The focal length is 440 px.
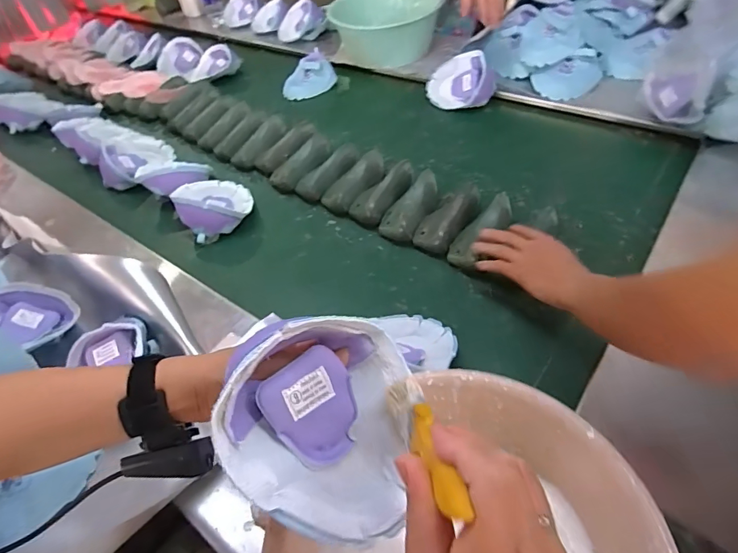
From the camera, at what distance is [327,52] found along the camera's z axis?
134.2cm

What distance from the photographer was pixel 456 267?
0.739 meters

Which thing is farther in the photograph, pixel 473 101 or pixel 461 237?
pixel 473 101

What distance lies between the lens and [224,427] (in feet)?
0.917

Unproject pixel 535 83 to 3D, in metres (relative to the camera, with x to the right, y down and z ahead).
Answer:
(0.405, -0.469, 1.069)

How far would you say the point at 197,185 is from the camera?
91.5cm

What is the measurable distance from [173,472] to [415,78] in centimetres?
113.0

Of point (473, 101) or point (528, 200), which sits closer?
point (528, 200)

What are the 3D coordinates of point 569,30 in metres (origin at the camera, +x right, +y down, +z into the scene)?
(0.464, -0.569, 1.021)

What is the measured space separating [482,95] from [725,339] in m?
0.872

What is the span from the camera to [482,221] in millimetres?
763

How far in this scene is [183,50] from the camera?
4.586 ft

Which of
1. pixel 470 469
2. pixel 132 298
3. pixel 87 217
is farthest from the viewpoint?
pixel 87 217

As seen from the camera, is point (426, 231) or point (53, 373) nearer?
point (53, 373)

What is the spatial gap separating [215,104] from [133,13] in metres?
1.158

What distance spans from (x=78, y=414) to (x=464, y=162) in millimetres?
821

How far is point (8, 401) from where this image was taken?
0.329 meters

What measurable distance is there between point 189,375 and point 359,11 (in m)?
1.331

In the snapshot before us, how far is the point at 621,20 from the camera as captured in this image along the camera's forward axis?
3.601 ft

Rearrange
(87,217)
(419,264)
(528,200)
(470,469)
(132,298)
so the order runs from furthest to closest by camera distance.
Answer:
1. (87,217)
2. (528,200)
3. (419,264)
4. (132,298)
5. (470,469)

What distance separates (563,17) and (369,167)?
61.5 cm

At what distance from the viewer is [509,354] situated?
2.073 feet

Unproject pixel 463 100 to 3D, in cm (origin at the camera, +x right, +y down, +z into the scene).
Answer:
(22.9, -42.5, 106.4)
